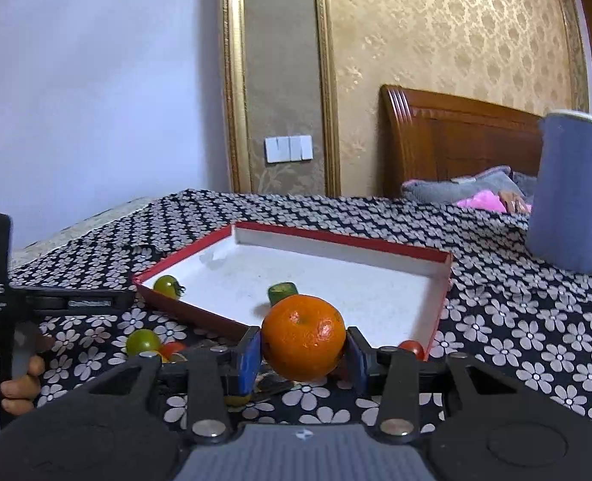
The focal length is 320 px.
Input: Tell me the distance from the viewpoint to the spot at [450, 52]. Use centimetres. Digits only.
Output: 125.1
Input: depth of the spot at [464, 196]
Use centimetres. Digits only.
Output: 110.3
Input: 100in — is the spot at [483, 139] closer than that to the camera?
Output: yes
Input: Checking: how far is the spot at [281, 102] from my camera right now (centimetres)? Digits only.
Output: 107.4
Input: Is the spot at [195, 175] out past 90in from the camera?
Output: no
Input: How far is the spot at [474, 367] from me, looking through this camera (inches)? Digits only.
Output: 2.9
